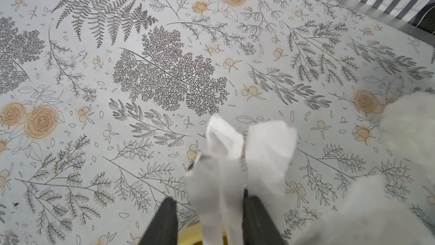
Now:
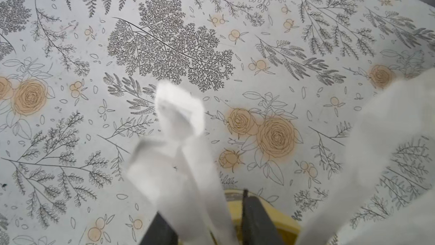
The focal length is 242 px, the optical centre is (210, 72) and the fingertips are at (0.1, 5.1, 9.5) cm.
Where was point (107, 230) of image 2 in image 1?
out of view
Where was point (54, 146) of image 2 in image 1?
[62, 168]
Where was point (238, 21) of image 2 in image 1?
[232, 50]
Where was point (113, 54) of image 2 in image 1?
[117, 81]
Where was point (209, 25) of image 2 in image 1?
[205, 54]
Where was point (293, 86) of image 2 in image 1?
[282, 111]
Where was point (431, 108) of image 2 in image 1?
[403, 132]
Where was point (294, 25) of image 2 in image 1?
[283, 53]
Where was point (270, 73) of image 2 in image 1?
[261, 99]
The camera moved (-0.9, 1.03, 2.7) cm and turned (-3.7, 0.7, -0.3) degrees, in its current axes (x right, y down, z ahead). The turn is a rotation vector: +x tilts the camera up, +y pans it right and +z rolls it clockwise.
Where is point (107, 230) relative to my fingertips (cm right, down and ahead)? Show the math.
Match in image 1: out of view, so can't triangulate
Depth ≈ 23.6 cm
Right of the camera ≈ -10.1 cm
Down from the camera ≈ 14.4 cm
Offset = (right, down, depth) - fingertips = (-10.1, 14.4, 23.6) - (0.1, 5.1, 9.5) = (-10.2, 9.3, 14.1) cm
Is that point where the fingertips would close? no
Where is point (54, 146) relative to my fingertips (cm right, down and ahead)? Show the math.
Match in image 1: (62, 168)
Lens distortion: small
Without the rotation = (62, 168) rotated by (3.7, -0.7, 0.3) degrees = (61, 150)
Parallax in x = 61 - 54 = 7 px, too small to triangulate
Depth ≈ 25.9 cm
Right of the camera ≈ -16.7 cm
Down from the camera ≈ 7.5 cm
Offset = (right, down, depth) - fingertips = (-16.7, 7.5, 25.9) - (0.1, 5.1, 9.5) = (-16.8, 2.4, 16.4) cm
Is that point where the fingertips would close? no
